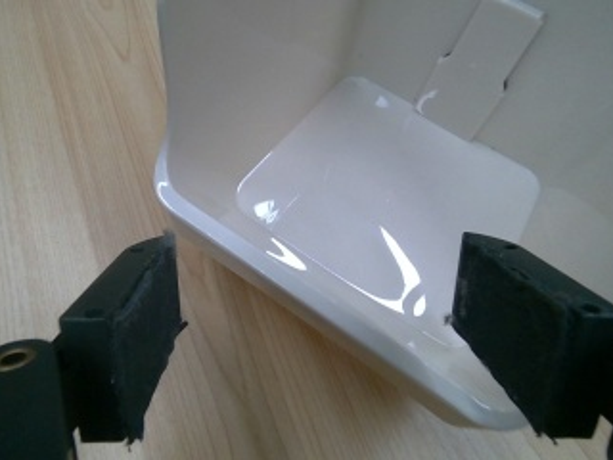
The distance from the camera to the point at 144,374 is 3 inches.
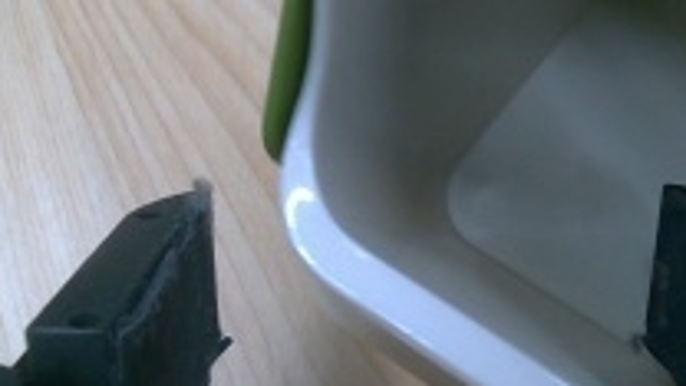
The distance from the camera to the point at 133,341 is 3 inches.
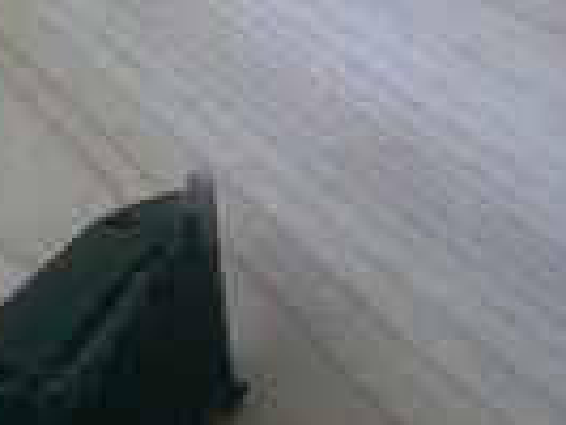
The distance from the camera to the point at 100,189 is 5 inches.
